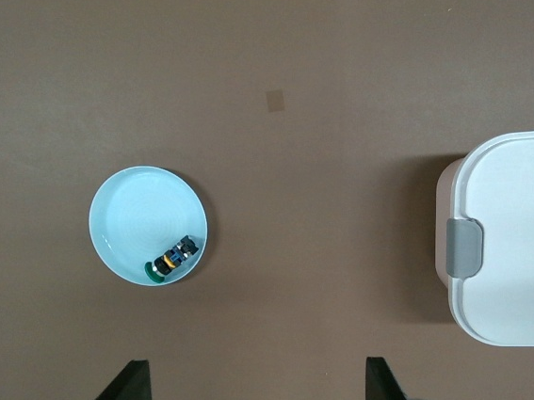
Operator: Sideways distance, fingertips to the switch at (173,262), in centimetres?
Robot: That's 15.2 cm to the left.
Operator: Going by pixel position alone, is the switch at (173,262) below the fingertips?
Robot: No.
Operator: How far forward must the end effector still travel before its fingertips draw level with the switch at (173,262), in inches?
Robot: About 14.6 in, forward only.
